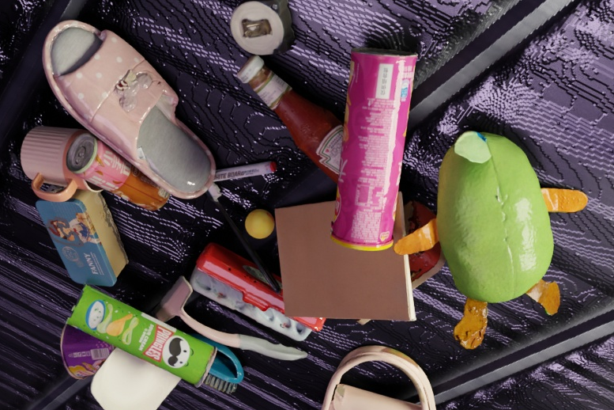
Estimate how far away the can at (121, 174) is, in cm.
96.2
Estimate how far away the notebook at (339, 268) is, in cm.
90.9
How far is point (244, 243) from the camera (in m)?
0.988
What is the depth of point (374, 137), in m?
0.756
